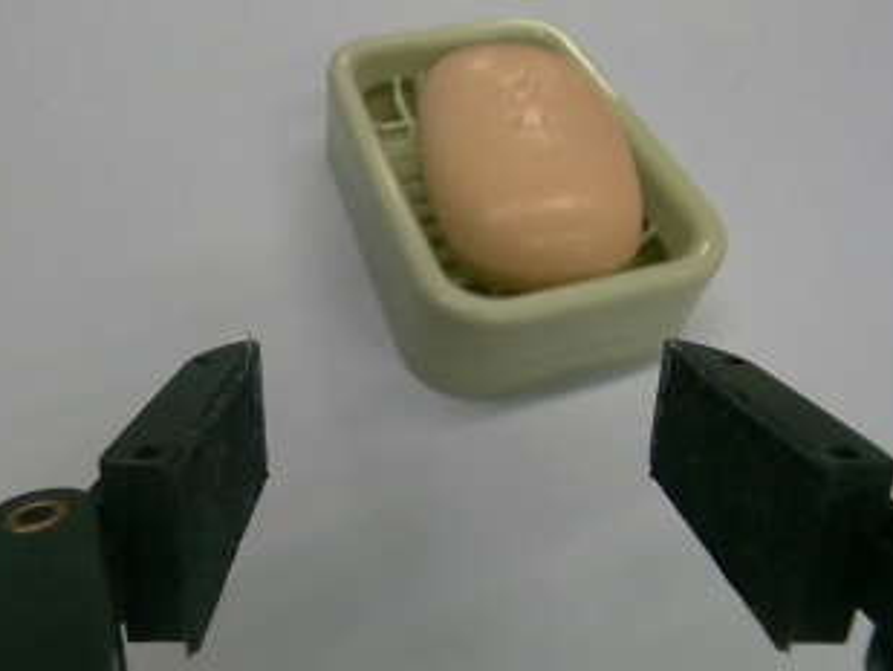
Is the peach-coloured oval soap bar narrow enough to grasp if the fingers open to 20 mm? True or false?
False.
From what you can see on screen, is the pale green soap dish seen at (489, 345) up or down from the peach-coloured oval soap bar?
Down.
